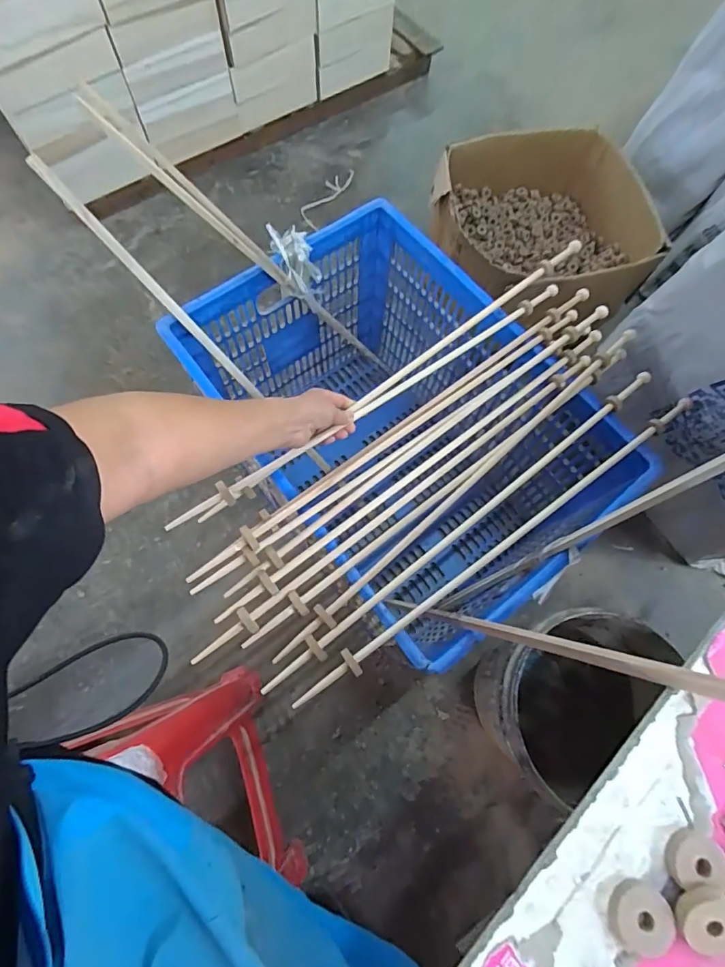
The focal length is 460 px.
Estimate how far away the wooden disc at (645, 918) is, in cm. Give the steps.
Endpoints: (641, 880), (641, 958)
Actual span ≈ 4.8 cm
Span in the image = 958 - 880 = 78 px
Depth = focal length * actual span / span in the image = 460 * 4.8 / 78 = 28.3 cm
